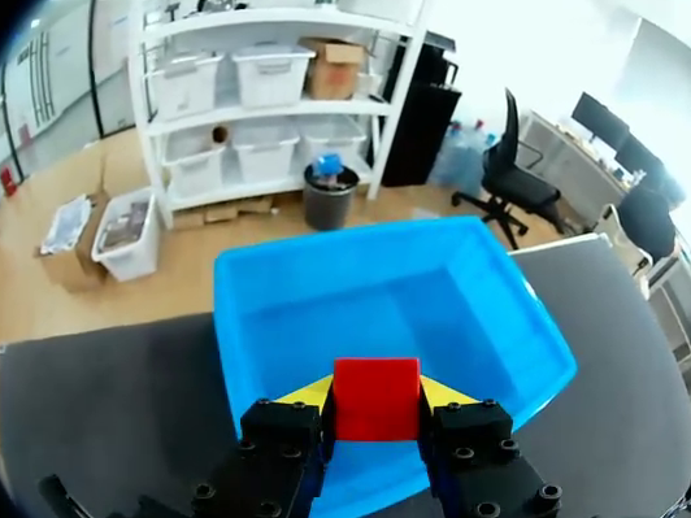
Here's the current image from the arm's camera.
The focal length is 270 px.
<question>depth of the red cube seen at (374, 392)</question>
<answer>10.4 centimeters</answer>
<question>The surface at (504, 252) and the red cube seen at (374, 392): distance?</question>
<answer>18.0 centimeters</answer>
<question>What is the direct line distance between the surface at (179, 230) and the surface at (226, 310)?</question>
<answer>134.0 centimeters</answer>
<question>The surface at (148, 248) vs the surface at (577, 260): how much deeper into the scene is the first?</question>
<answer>62.6 centimeters</answer>
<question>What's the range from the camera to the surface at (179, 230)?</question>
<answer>121.8 centimeters</answer>
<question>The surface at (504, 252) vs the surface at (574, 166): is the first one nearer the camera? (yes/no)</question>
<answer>Yes</answer>
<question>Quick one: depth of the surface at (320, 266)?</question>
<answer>20.9 centimeters</answer>
